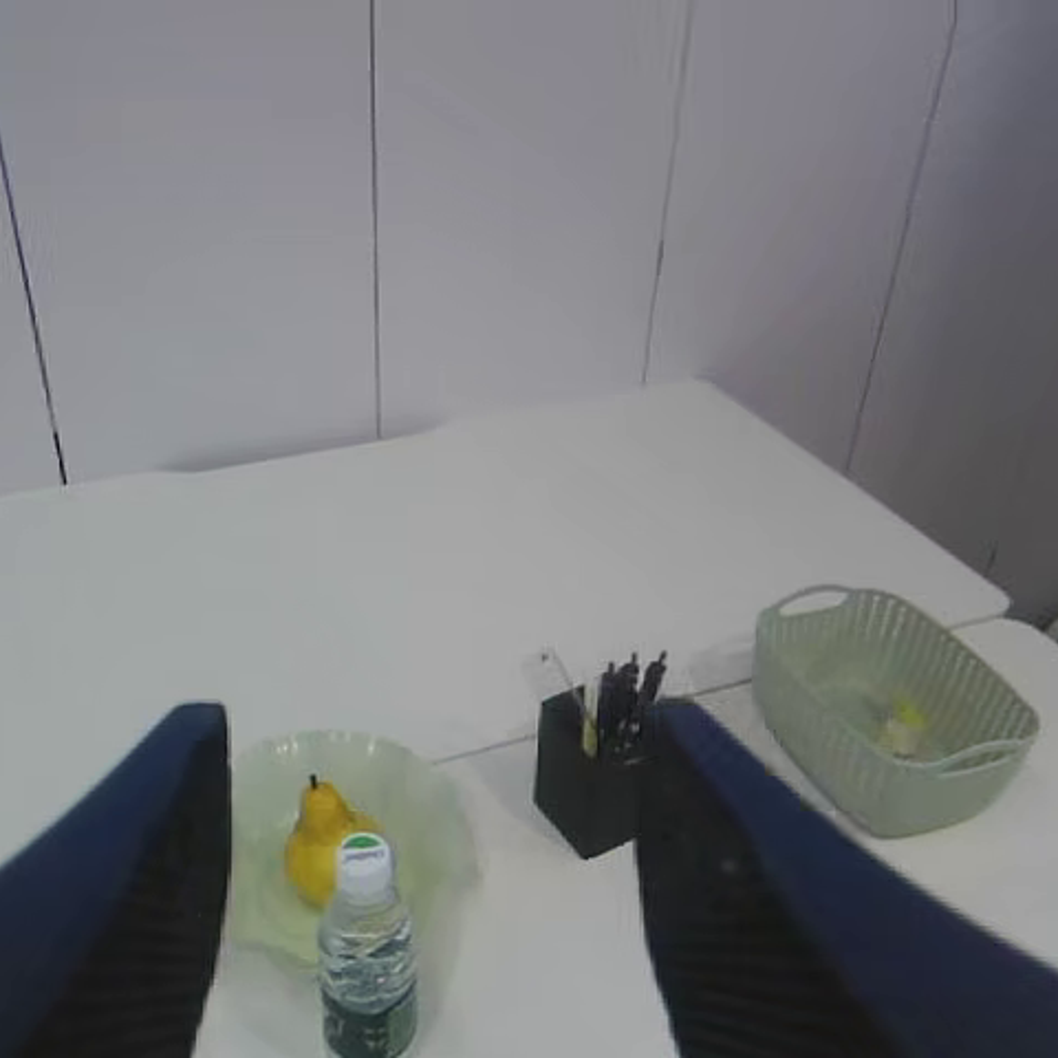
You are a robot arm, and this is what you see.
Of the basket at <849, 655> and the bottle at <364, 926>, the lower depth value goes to the bottle.
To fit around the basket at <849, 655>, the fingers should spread 0.177 m.
